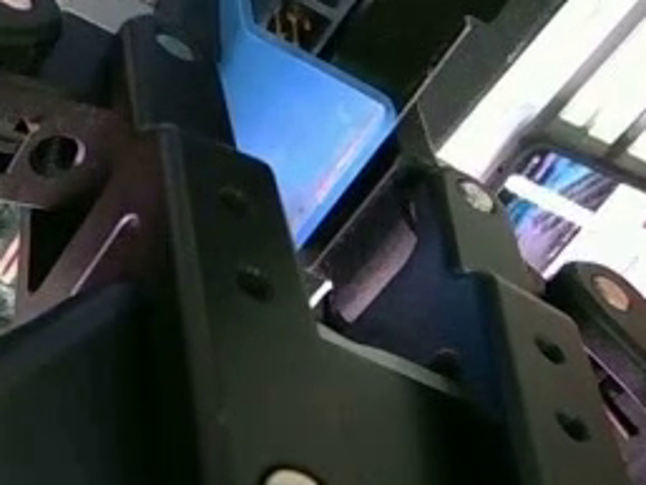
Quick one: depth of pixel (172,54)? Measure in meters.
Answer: 0.118 m
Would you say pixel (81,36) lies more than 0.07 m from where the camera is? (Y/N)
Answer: Y
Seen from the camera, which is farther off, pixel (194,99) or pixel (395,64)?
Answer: Pixel (395,64)
